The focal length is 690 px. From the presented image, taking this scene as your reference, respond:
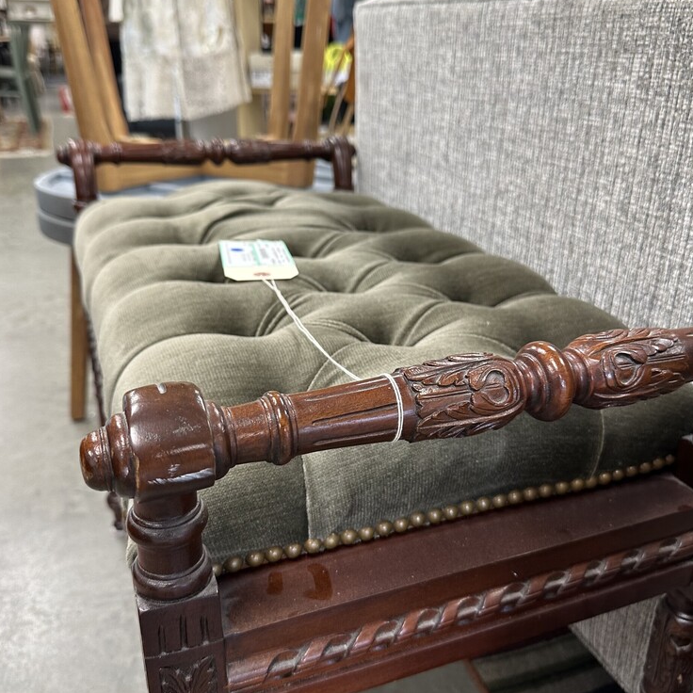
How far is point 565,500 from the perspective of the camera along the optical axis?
1.68 feet

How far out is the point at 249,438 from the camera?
0.33 metres

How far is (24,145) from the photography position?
13.1ft

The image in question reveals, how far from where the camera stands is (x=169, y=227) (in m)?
0.87

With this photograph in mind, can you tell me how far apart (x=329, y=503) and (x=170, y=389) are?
150 millimetres

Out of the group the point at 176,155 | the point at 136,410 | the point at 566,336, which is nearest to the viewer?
the point at 136,410

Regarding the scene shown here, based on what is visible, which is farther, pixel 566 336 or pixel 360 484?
pixel 566 336

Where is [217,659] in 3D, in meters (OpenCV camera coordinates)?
(-0.07, 0.18, 0.39)

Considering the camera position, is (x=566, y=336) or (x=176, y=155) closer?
(x=566, y=336)

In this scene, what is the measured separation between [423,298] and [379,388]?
0.99ft

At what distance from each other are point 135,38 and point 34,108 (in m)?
3.18

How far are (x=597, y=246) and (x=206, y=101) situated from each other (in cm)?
127

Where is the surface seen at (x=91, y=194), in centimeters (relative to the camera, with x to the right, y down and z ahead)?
(-40, -24, 109)

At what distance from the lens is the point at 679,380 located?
0.41 m

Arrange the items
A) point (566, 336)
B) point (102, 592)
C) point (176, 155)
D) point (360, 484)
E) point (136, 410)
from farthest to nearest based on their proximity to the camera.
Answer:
point (176, 155)
point (102, 592)
point (566, 336)
point (360, 484)
point (136, 410)

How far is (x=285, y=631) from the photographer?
16.1 inches

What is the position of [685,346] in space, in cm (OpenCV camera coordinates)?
(20, 0, 42)

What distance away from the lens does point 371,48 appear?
1.16 metres

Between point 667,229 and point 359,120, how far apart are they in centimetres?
75

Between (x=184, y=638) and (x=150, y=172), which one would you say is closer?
(x=184, y=638)

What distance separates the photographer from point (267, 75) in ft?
6.69

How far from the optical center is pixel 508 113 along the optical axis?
0.83 meters

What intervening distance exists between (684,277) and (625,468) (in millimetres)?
193
